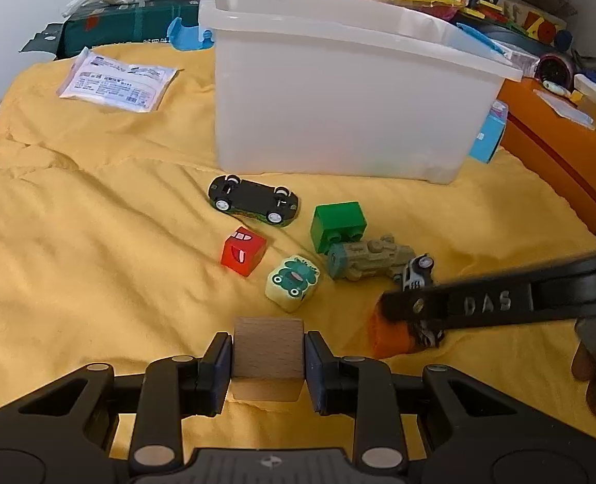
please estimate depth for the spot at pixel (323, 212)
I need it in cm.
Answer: 25.6cm
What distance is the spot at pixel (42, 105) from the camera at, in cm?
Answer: 32.2cm
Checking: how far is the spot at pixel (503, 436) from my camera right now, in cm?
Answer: 6.0cm
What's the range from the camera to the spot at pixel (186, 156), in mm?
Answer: 316mm
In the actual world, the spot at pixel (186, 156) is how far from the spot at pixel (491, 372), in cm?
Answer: 28.7cm
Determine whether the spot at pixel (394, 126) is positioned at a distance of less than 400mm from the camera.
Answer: yes
